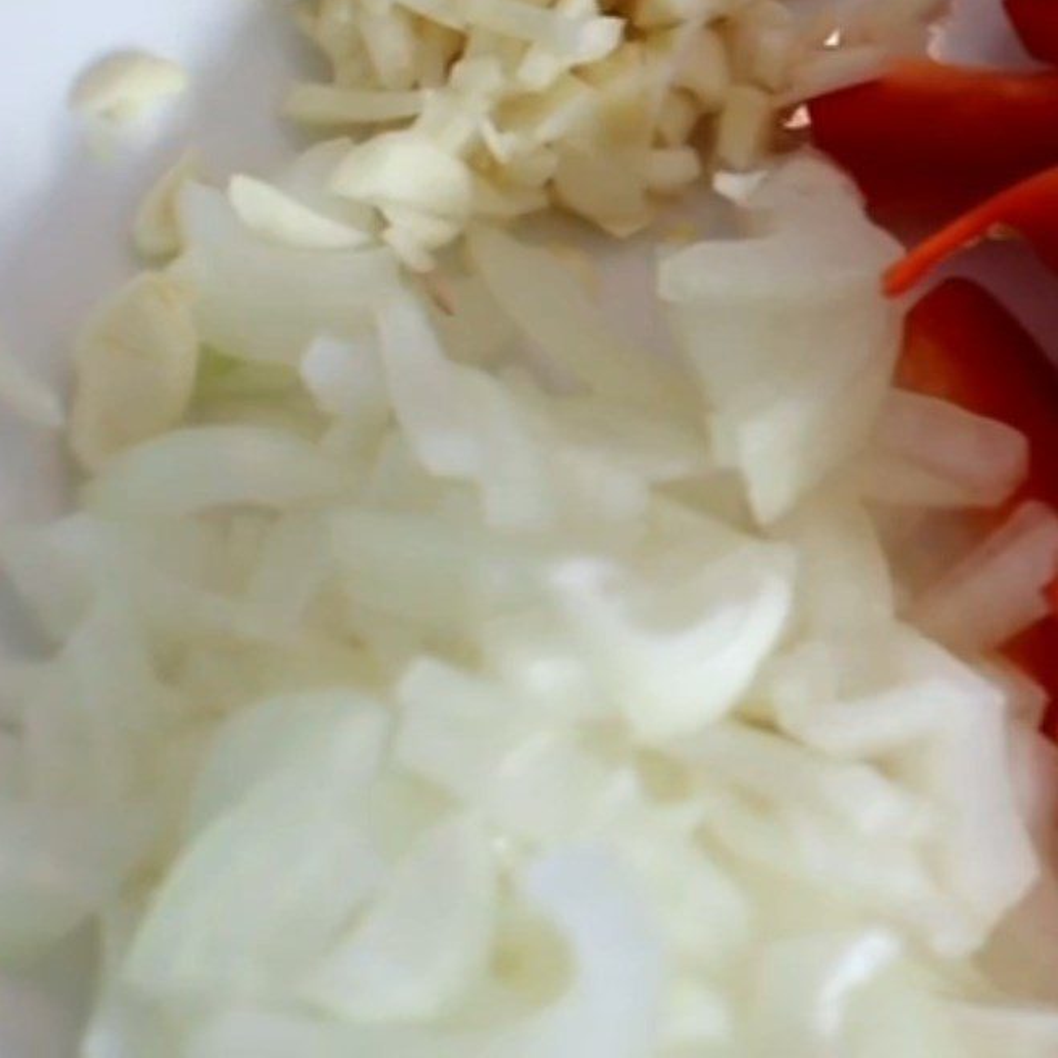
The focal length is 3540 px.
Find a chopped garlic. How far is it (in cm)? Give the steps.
Position in the image: (128, 88)
Edge pixels: (71, 102), (186, 73)
Size in the image = √((186 − 71)² + (102 − 73)²) = 119 px
True size ≈ 1.2 cm
Distance = focal length × true size ÷ size in the image = 3540 × 1.2 ÷ 119 = 35.7 cm
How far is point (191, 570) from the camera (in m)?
0.333
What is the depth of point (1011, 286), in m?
0.360
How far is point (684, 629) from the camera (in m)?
0.314
